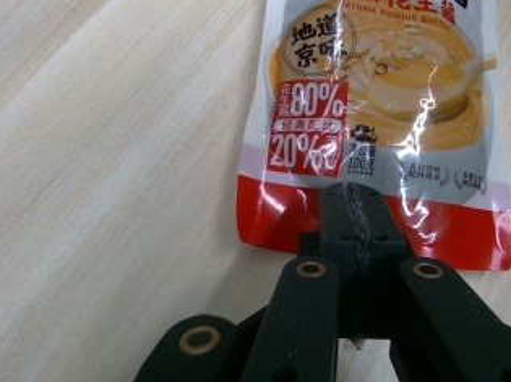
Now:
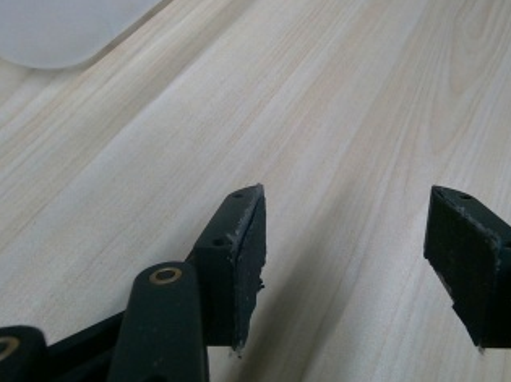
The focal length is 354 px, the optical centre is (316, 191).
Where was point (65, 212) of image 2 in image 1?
[6, 137]
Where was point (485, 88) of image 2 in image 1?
out of view
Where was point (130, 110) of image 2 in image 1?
[81, 13]
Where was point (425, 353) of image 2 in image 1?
hidden
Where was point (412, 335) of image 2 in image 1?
hidden
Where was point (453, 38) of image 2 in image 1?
out of view
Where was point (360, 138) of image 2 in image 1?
hidden
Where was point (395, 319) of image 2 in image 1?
hidden
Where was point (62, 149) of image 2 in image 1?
out of view
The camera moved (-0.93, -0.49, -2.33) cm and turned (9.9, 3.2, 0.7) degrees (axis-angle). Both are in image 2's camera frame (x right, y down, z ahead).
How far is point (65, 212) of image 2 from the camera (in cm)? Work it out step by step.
Same point in image 1: (6, 137)
Lens distortion: small
With the camera's turn undone = (6, 137) rotated by (-9.9, -3.2, -0.7) degrees = (-27, 201)
Disparity in x = -27 - 65 = -92 px
Pixels from centre = -27 - 316 = -343 px
Depth = (focal length × move right - pixels from centre × move ahead) / disparity = (354 × (-0.93) - (-343) × (-2.33)) / (-92) = (-329.22 - 799.19) / (-92) = -1128.41 / (-92) = 12.3 cm
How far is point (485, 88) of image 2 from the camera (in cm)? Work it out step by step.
Same point in image 1: out of view, so can't triangulate
Depth ≈ 19.9 cm
